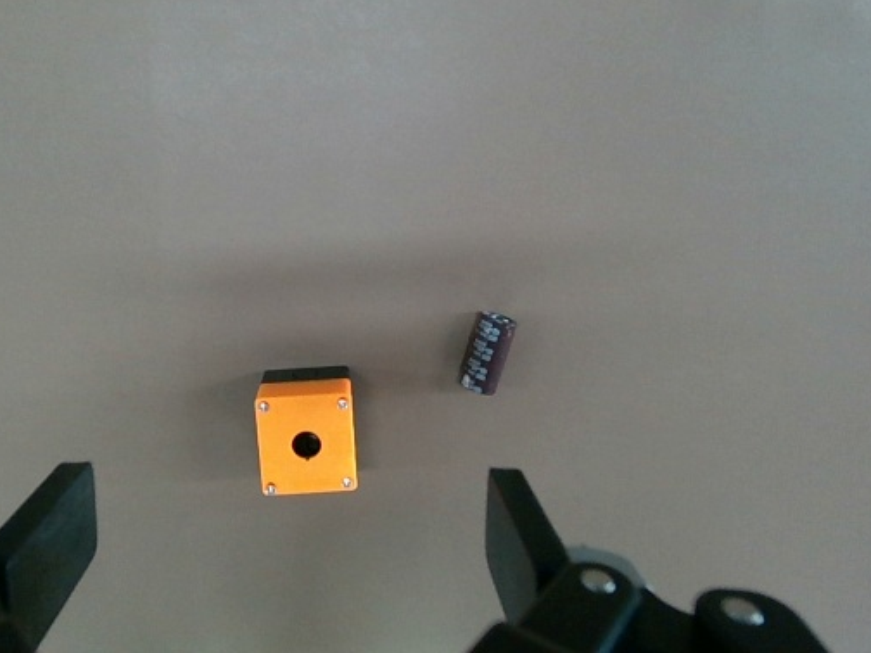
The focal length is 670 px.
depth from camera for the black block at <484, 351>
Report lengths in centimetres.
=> 52.5
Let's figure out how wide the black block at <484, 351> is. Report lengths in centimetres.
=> 3.2
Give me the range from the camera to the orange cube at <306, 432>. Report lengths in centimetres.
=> 50.3
